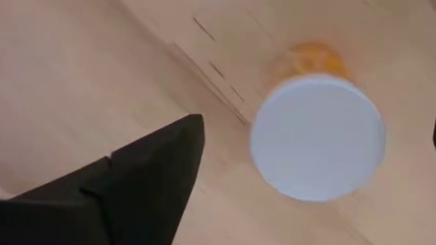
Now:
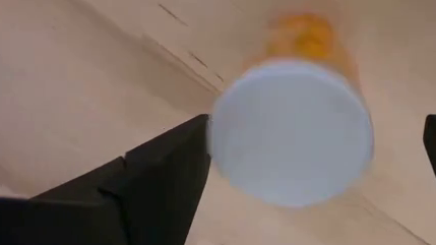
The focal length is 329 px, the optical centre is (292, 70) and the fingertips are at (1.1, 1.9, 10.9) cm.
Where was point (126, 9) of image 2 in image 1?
[161, 17]
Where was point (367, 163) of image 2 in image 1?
[376, 167]
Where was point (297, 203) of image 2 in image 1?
[315, 198]
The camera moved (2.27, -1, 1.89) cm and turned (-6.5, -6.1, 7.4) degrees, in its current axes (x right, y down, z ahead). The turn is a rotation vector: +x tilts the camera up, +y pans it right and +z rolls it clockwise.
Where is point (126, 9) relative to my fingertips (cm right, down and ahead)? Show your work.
Same point in image 1: (161, 17)
Lens distortion: small
Corrected for the turn = (161, 17) rotated by (6.5, 6.1, -7.4) degrees = (190, -4)
Shift in x = 190 - 126 = 64 px
Pixels from centre = 190 - 292 = -102 px
Depth = (focal length * move right - pixels from centre * move ahead) / shift = (329 * 2.27 - (-102) * 1.89) / 64 = (746.83 - (-192.78)) / 64 = 939.61 / 64 = 14.7 cm
Right of the camera = (x - centre x) * depth / focal length = (126 - 292) * 14.7 / 329 = -7.4 cm
Down from the camera = (y - centre y) * depth / focal length = (9 - 70) * 14.7 / 329 = -2.7 cm
Offset = (right, down, depth) - fingertips = (-7.4, -2.7, 14.7) - (1.1, 1.9, 10.9) = (-8.5, -4.6, 3.8) cm
Is that point where the fingertips would close? no
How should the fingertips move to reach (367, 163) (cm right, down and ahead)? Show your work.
Same point in image 1: (376, 167)
Lens distortion: small
Corrected for the turn = (376, 167) rotated by (6.5, 6.1, -7.4) degrees = (421, 116)
Shift in x = 421 - 367 = 54 px
Pixels from centre = 421 - 292 = 129 px
Depth = (focal length * move right - pixels from centre * move ahead) / shift = (329 * 2.27 - 129 * 1.89) / 54 = (746.83 - 243.81) / 54 = 503.02 / 54 = 9.3 cm
Right of the camera = (x - centre x) * depth / focal length = (367 - 292) * 9.3 / 329 = 2.1 cm
Down from the camera = (y - centre y) * depth / focal length = (163 - 70) * 9.3 / 329 = 2.6 cm
Offset = (right, down, depth) - fingertips = (2.1, 2.6, 9.3) - (1.1, 1.9, 10.9) = (1.0, 0.7, -1.6) cm
Is that point where the fingertips would close? yes
